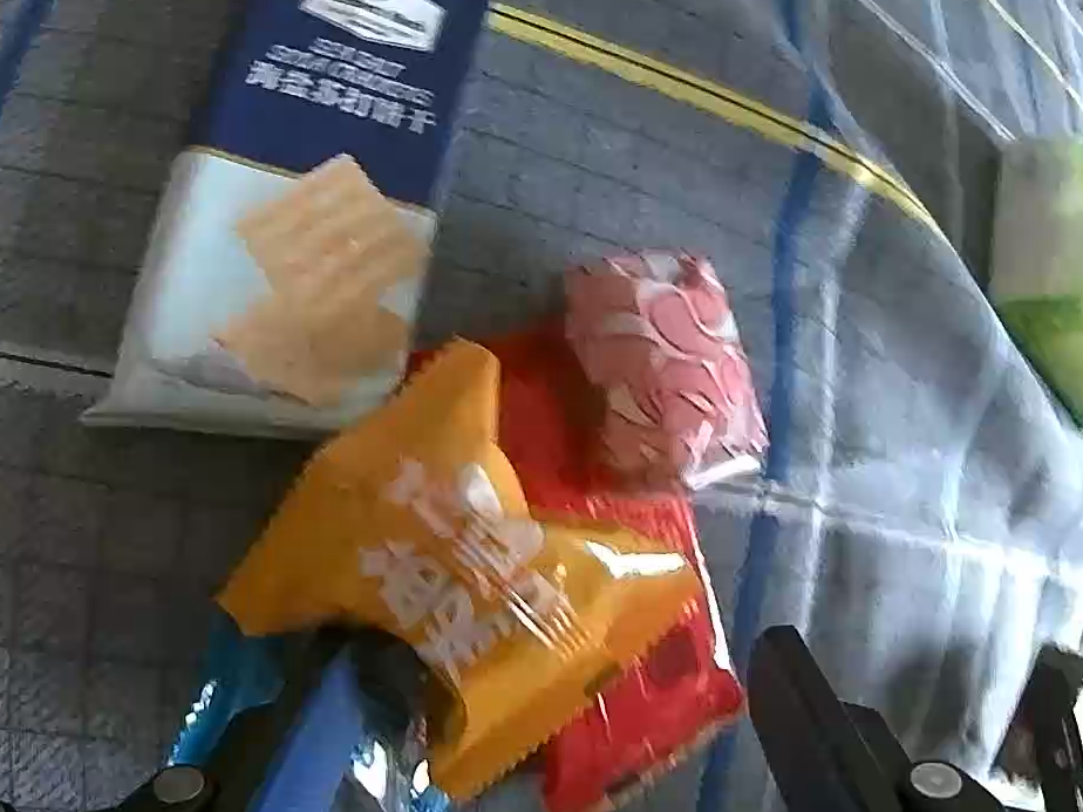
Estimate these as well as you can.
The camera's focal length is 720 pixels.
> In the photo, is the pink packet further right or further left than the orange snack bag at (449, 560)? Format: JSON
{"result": "right"}
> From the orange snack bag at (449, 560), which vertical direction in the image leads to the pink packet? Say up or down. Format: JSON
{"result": "up"}
